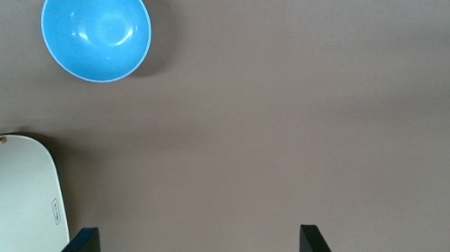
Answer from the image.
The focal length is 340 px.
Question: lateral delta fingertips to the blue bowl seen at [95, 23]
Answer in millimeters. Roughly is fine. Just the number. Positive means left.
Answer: 163

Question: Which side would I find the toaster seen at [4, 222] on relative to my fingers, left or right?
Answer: left

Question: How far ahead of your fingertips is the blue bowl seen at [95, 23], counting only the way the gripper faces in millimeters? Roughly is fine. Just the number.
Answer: 304

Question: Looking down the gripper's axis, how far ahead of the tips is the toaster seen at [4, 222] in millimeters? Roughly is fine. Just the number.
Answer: 224

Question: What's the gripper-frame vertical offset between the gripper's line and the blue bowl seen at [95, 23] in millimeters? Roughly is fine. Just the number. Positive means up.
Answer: 148

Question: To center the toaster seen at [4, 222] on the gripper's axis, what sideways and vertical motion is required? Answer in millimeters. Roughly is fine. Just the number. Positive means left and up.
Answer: [249, -98]

